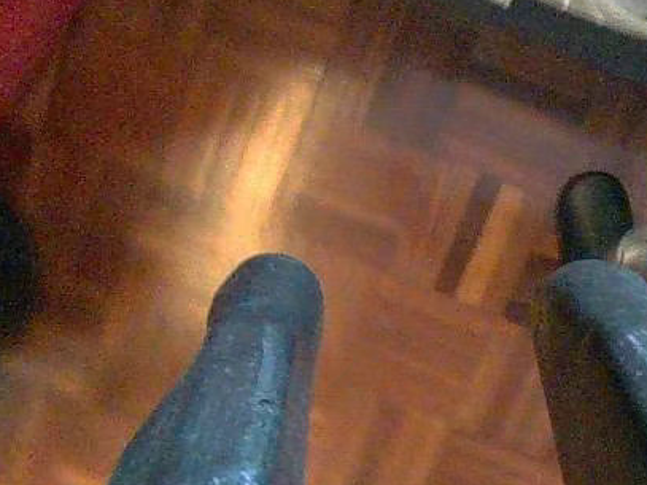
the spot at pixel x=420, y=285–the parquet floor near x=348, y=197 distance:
112 mm
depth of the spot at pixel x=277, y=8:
618 mm
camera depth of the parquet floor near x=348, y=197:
632 mm
